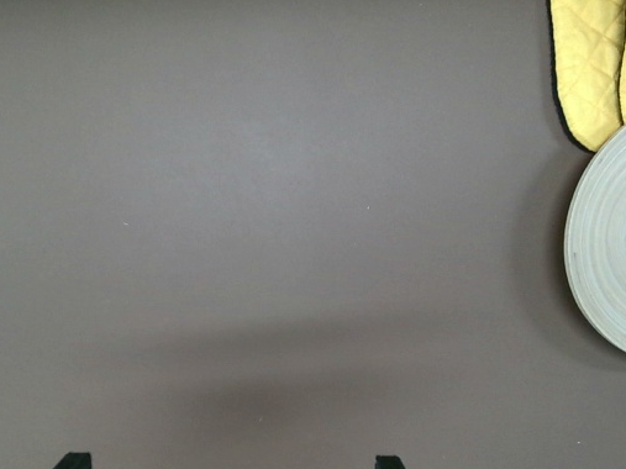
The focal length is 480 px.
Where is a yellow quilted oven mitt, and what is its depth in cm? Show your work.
Position in the image: (587, 10)
Edge pixels: (555, 66), (620, 66)
Size in the image = 620 − 555 = 65 px
Physical size ≈ 6.5 cm
Depth = focal length × physical size / size in the image = 480 × 6.5 / 65 = 48.0 cm
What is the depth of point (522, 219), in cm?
54.4
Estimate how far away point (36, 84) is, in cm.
53.4
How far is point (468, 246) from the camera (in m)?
0.548
